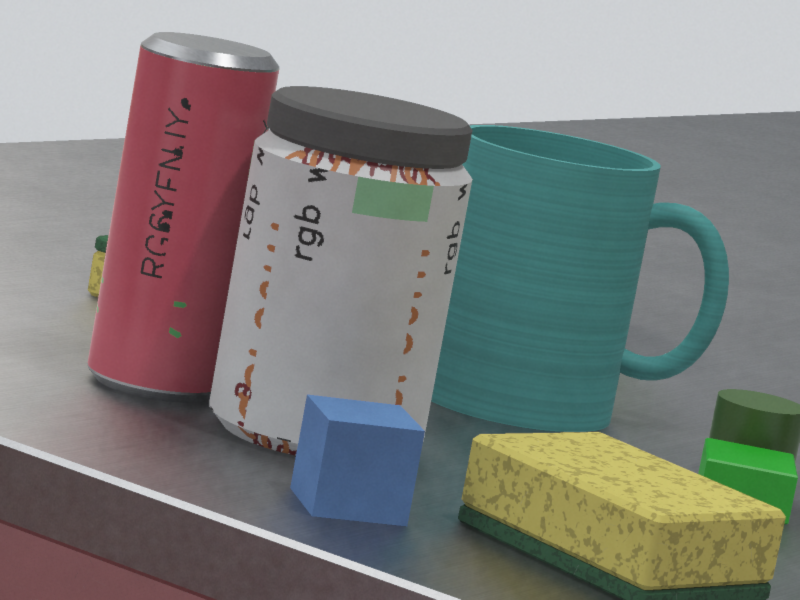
The cube located at 357,460 or the mug located at 560,280, farther from camera?
the mug
Is the spot at pixel 644,285 at less than 3 m from the camera?
yes
Let me know the depth of the block located at 752,472. Use m. Roughly is fine.
approx. 1.2 m
Would you say the jar located at 341,260 lies more than 2 m from where the camera is?
no
Estimate depth: the spot at pixel 257,134. Use m. Roughly is fine.
approx. 1.3 m
